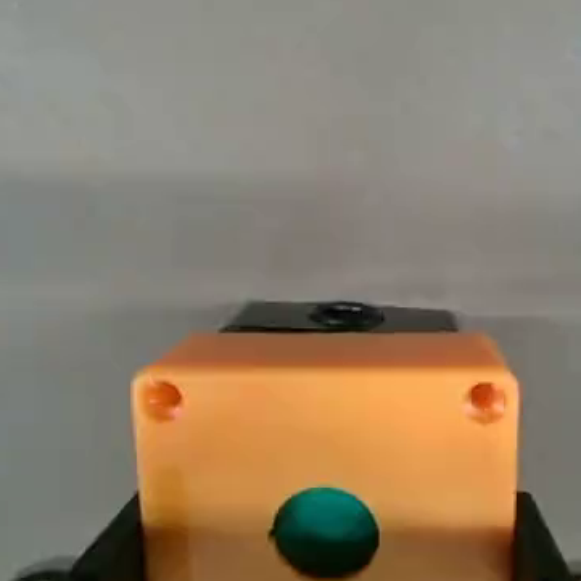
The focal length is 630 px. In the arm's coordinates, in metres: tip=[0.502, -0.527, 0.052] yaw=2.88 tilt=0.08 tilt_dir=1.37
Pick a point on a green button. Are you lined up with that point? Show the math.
Green button: at (322, 531)
Going straight down, the gripper lands at: (338, 505)
Gap right in the image: about -0.002 m
Gap up in the image: about 0.008 m (measured parallel to the ground, though from here the point appears below the landing spot)
Image right, in the arm's axes = (cos(yaw), sin(yaw)) = (cos(2.88), sin(2.88)) = (-0.966, 0.259)
Image up, in the arm's axes = (-sin(yaw), cos(yaw)) = (-0.259, -0.966)
Move = gap right * image right + gap up * image up = -0.002 * (-0.966, 0.259) + 0.008 * (-0.259, -0.966) = (0.000, -0.008) m
New position = tip + move = (0.502, -0.527) + (0.000, -0.008) = (0.502, -0.535) m
Distance to move = sqrt(0.000^2 + (-0.008)^2) = 0.008 m
Lined up (within 0.02 m)? 0.008 < 0.02, so yes
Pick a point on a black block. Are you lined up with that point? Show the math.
Black block: at (338, 317)
Going straight down, the gripper lands at: (338, 505)
Gap right in the image: about -0.002 m
Gap up in the image: about 0.039 m
Image right, in the arm's axes = (cos(yaw), sin(yaw)) = (cos(2.88), sin(2.88)) = (-0.966, 0.259)
Image up, in the arm's axes = (-sin(yaw), cos(yaw)) = (-0.259, -0.966)
Move = gap right * image right + gap up * image up = -0.002 * (-0.966, 0.259) + 0.039 * (-0.259, -0.966) = (-0.008, -0.038) m
New position = tip + move = (0.502, -0.527) + (-0.008, -0.038) = (0.494, -0.565) m
Distance to move = sqrt((-0.008)^2 + (-0.038)^2) = 0.039 m
Lined up (within 0.02 m)? 0.039 >= 0.02, so no
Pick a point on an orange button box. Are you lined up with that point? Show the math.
Orange button box: at (325, 440)
Going straight down, the gripper lands at: (338, 505)
Gap right in the image: about 0.000 m
Gap up in the image: about 0.028 m
Image right, in the arm's axes = (cos(yaw), sin(yaw)) = (cos(2.88), sin(2.88)) = (-0.966, 0.259)
Image up, in the arm's axes = (-sin(yaw), cos(yaw)) = (-0.259, -0.966)
Move = gap right * image right + gap up * image up = 0.000 * (-0.966, 0.259) + 0.028 * (-0.259, -0.966) = (-0.007, -0.027) m
New position = tip + move = (0.502, -0.527) + (-0.007, -0.027) = (0.495, -0.554) m
Distance to move = sqrt((-0.007)^2 + (-0.027)^2) = 0.028 m
Lined up (within 0.02 m)? 0.028 >= 0.02, so no
